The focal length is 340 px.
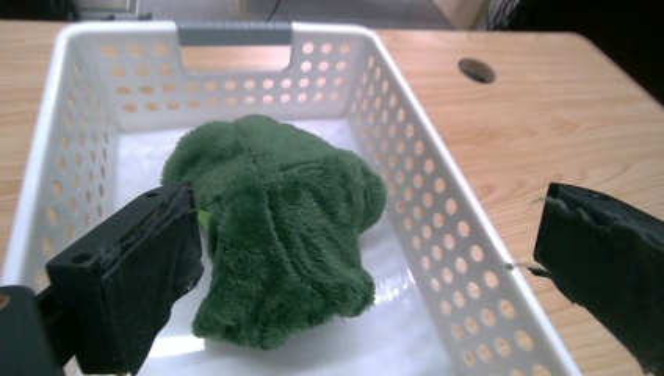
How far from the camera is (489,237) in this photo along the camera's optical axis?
0.570ft

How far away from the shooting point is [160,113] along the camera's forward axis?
0.265 metres

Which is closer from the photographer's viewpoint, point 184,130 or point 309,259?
point 309,259

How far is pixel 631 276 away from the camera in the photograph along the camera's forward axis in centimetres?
6.6

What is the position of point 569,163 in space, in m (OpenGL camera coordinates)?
(0.245, 0.025, -0.348)

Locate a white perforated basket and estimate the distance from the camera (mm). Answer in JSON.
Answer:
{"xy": [439, 206], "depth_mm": 209}

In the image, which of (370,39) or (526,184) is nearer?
(370,39)

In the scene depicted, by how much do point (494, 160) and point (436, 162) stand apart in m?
0.156

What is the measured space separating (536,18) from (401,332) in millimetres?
1480

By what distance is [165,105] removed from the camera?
26.2 cm

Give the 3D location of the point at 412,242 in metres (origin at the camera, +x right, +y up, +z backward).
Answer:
(0.056, -0.038, -0.239)

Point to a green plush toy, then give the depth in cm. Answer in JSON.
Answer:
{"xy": [277, 227], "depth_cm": 16.2}

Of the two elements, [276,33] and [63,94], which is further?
[276,33]

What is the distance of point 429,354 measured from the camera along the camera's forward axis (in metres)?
0.213

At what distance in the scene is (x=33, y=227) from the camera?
0.451 feet

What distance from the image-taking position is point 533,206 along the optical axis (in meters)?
0.305

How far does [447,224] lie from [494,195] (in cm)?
12.7

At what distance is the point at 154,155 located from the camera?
0.259 metres

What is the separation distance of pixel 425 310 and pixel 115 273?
0.209 m

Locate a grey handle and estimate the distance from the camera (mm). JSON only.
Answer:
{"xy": [234, 32], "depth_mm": 238}
